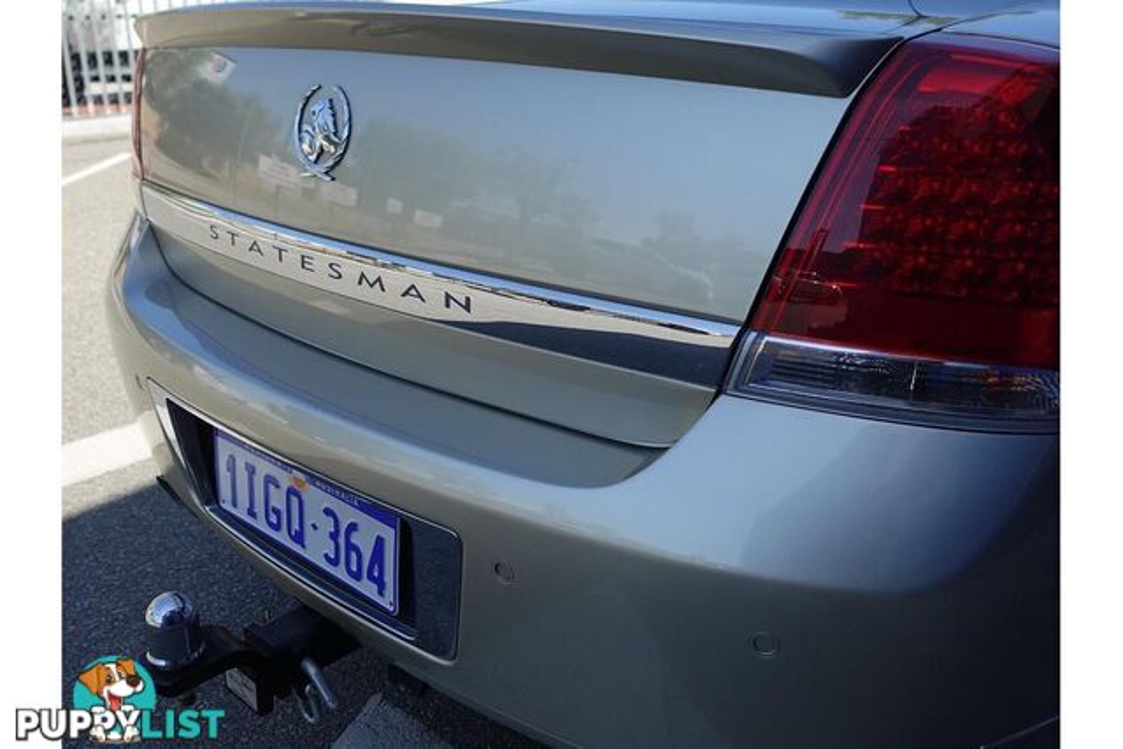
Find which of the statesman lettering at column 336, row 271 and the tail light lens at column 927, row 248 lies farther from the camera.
statesman lettering
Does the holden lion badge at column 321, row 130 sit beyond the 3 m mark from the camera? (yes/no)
No.
